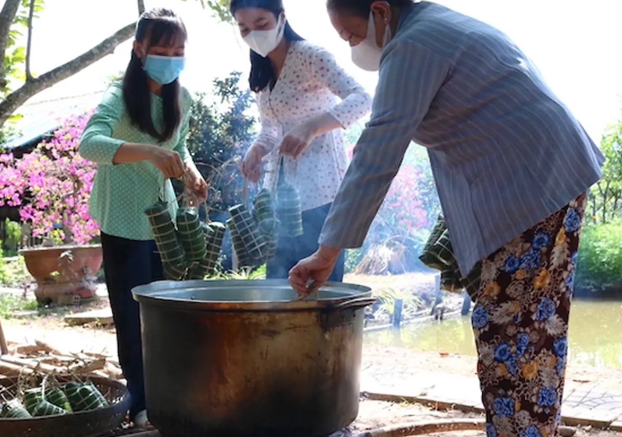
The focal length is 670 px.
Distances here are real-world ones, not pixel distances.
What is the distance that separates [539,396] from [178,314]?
1.11 meters

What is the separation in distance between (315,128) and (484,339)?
1.11 metres

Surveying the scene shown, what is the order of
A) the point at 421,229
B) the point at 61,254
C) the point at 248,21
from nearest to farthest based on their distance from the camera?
1. the point at 248,21
2. the point at 61,254
3. the point at 421,229

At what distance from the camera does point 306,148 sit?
2.93m

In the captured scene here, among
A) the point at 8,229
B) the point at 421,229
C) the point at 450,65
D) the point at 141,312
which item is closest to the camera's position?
the point at 450,65

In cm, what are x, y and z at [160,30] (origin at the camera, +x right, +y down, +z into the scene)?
(-63, -79, 282)

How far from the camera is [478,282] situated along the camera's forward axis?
2287 millimetres

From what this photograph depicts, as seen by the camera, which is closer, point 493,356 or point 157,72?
point 493,356

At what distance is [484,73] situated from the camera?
188 cm

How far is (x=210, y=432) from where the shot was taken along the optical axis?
2.07 meters

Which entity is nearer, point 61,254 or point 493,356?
point 493,356

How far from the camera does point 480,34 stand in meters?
1.91

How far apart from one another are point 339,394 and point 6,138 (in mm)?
13519

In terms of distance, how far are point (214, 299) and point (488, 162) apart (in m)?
1.30

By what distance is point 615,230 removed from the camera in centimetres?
1384

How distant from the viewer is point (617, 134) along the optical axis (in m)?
16.0

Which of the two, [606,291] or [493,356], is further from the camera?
[606,291]

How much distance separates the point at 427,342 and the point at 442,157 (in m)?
6.43

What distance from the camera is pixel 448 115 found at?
1931mm

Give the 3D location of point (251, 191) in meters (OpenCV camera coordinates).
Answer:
(-0.55, -0.25, 6.24)

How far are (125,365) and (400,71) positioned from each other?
2033 millimetres

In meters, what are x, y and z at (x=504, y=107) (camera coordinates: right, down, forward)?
(0.55, -0.31, 1.89)

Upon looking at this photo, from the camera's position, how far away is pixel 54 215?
396 inches
